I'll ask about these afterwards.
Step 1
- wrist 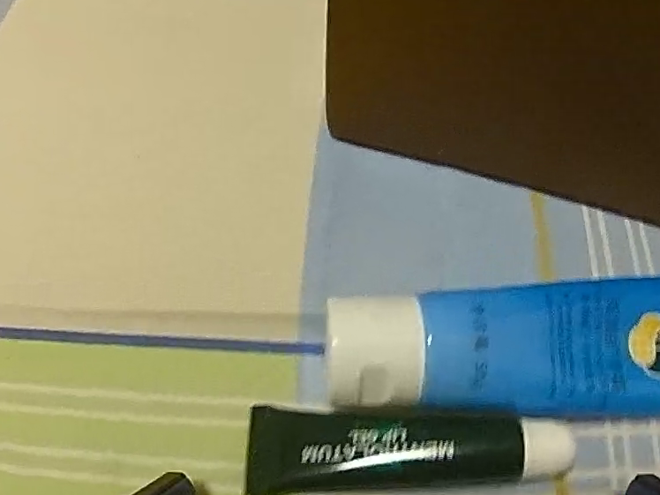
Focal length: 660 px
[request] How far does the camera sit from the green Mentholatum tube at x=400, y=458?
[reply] The camera is 6.2in from the green Mentholatum tube at x=400, y=458.
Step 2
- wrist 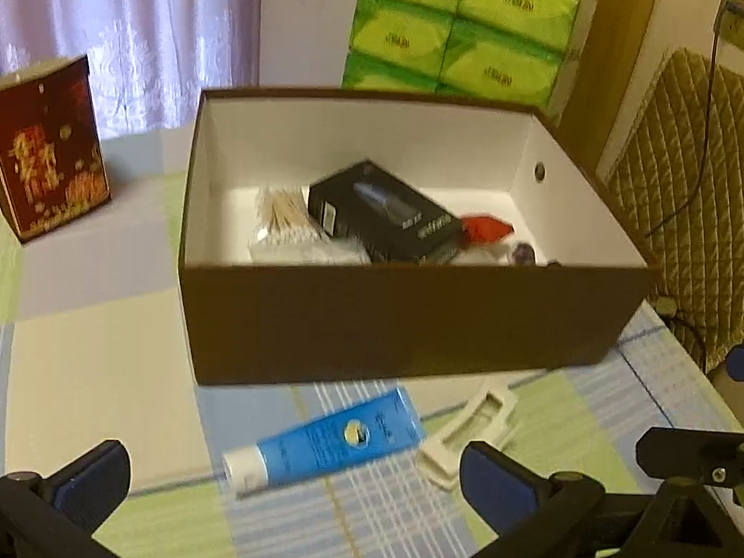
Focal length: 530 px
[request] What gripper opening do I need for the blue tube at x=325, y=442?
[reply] Around 1.5in across.
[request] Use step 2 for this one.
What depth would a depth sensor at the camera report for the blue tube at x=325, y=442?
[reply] The blue tube at x=325, y=442 sits about 13.2in away.
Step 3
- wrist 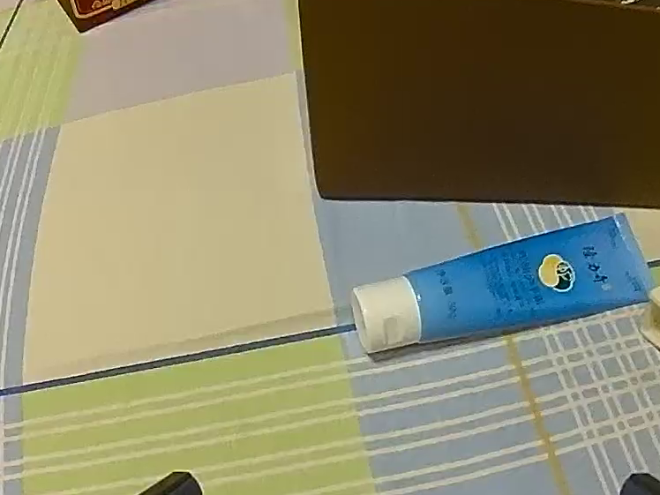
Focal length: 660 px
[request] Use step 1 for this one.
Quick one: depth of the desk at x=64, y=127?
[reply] Looks like 7.8in.
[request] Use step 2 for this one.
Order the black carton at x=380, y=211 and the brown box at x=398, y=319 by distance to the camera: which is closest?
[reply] It's the brown box.
